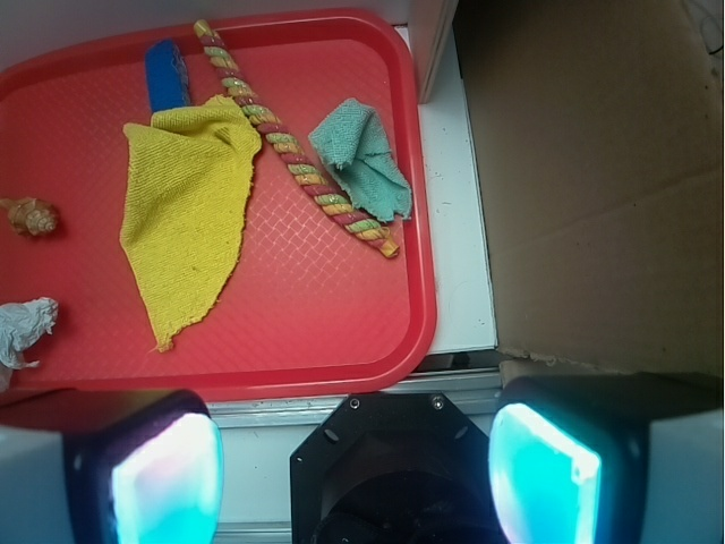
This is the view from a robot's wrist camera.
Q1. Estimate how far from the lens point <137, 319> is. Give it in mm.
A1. Point <137, 319> sits about 302 millimeters away.

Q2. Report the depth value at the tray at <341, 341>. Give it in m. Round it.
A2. Maybe 0.30 meters.

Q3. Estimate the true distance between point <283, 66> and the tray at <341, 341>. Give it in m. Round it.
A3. About 0.24 meters apart.

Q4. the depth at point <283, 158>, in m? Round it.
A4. Around 0.30 meters.

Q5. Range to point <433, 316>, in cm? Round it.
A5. Maybe 29 centimeters.

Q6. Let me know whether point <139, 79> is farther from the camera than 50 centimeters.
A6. No.

